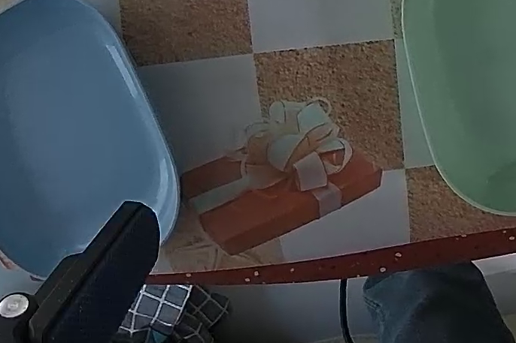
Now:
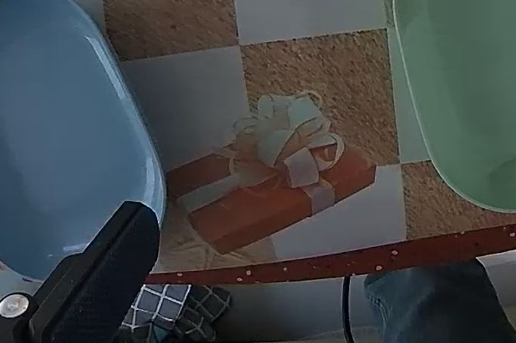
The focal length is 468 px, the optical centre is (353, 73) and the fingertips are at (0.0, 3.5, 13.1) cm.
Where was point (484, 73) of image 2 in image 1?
[486, 82]
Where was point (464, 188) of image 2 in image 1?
[466, 191]
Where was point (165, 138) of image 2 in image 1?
[179, 141]
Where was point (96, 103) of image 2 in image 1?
[112, 107]
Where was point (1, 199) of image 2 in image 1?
[11, 199]
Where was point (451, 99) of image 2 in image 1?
[454, 106]
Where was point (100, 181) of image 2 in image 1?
[112, 182]
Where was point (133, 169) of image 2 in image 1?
[146, 170]
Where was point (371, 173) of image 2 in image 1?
[377, 176]
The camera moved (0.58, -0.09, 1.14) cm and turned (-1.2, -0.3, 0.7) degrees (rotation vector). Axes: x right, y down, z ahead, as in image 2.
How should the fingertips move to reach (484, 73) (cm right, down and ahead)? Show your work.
Same point in image 1: (486, 82)
Lens distortion: small
Without the rotation = (486, 82) rotated by (1.2, 0.3, -0.7) degrees = (489, 71)
Disparity in x = 489 - 484 = 5 px, too small to triangulate
Depth by eye ≈ 24.4 cm
Right of the camera ≈ 7.0 cm
Down from the camera ≈ 0.0 cm
From the fingertips = (right, down, depth) - fingertips = (7.0, 0.0, 24.4) - (0.0, 3.5, 13.1) = (7.0, -3.5, 11.3) cm
Would closing now pinch that exact spot? no
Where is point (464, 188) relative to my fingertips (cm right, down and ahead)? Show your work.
Same point in image 1: (466, 191)
Lens distortion: small
Without the rotation = (466, 191) rotated by (1.2, 0.3, -0.7) degrees = (469, 179)
Disparity in y = 179 - 188 = -9 px, too small to triangulate
Depth by eye ≈ 24.0 cm
Right of the camera ≈ 5.9 cm
Down from the camera ≈ 6.2 cm
From the fingertips = (right, down, depth) - fingertips = (5.9, 6.2, 24.0) - (0.0, 3.5, 13.1) = (5.9, 2.7, 10.9) cm
Would closing now pinch that exact spot? no
